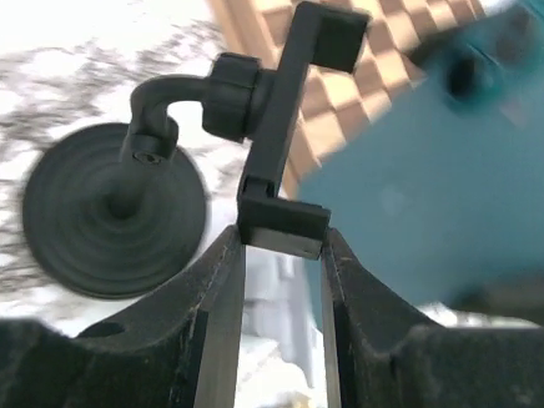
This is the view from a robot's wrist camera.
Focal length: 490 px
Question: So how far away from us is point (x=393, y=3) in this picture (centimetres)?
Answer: 42.8 centimetres.

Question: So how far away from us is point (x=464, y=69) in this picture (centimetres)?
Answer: 13.3 centimetres.

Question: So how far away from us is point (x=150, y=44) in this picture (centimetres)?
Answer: 34.6 centimetres.

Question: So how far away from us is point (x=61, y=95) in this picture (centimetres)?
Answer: 31.7 centimetres.

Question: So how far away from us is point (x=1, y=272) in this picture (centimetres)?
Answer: 29.6 centimetres.

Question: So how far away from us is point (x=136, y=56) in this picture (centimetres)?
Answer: 34.1 centimetres.

